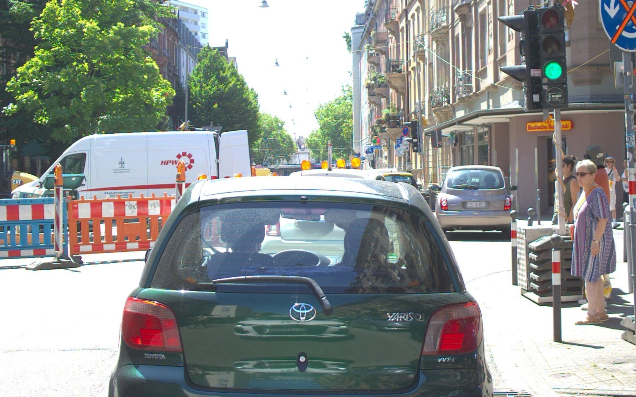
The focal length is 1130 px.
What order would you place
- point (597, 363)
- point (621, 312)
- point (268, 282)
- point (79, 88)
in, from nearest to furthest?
point (268, 282) → point (597, 363) → point (621, 312) → point (79, 88)

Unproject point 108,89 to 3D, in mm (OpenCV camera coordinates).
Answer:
(-6964, -3523, 38155)

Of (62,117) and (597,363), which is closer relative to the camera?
(597,363)

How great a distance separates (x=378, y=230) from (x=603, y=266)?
6.19 m

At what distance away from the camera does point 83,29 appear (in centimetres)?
4042

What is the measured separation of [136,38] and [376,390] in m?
35.8

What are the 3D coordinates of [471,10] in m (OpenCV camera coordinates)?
(6.07, -7.16, 44.32)

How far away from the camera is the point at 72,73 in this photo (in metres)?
38.6

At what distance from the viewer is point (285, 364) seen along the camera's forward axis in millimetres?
4406

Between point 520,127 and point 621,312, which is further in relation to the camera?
point 520,127

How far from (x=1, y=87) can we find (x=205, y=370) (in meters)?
46.3

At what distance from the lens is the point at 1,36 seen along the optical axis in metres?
49.1

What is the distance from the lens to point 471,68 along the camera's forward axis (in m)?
46.3

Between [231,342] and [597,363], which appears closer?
[231,342]

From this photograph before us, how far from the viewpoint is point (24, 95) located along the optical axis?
43442 mm

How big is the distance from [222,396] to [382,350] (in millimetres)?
654

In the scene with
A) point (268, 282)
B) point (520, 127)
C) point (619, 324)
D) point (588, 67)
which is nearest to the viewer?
point (268, 282)

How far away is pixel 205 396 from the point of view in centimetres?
447

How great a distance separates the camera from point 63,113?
39.4m

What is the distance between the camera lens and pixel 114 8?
39.3 metres

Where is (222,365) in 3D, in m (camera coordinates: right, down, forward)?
(-0.37, 0.67, 4.47)

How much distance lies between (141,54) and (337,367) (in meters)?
44.5

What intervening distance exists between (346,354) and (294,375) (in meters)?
0.23
